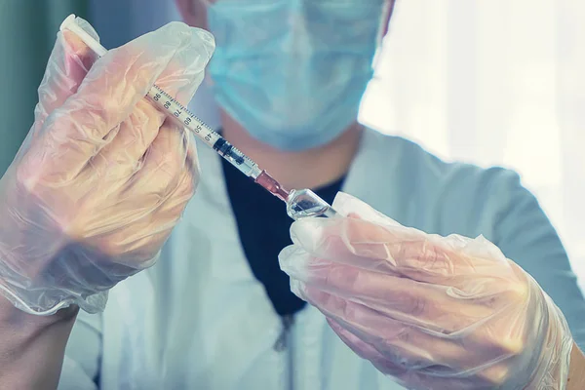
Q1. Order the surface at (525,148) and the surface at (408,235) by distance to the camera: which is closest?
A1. Going with the surface at (408,235).

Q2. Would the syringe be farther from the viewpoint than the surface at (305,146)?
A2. nope

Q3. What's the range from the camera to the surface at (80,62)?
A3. About 38.2 centimeters.

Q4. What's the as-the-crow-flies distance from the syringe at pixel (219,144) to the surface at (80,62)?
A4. Around 7.0 centimeters.

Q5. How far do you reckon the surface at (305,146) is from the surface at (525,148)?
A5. My estimate is 12.2 centimeters.

